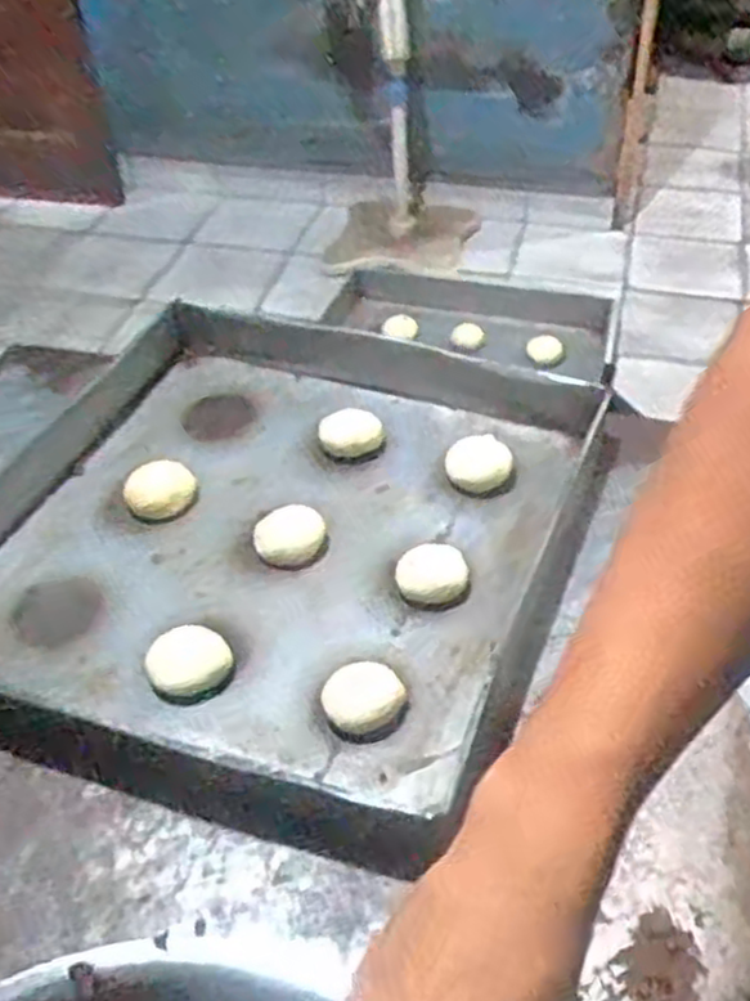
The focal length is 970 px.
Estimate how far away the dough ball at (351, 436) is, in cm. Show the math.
Opposite edges: (317, 433), (385, 433)
Real span ≈ 6.2 cm
Span in the image = 385 − 317 = 68 px
Depth = focal length × real span / span in the image = 970 × 6.2 / 68 = 88.4 cm
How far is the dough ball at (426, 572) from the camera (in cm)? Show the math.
Opposite edges: (393, 575), (470, 575)
Real span ≈ 6.1 cm
Span in the image = 470 − 393 = 77 px
Depth = focal length × real span / span in the image = 970 × 6.1 / 77 = 76.8 cm
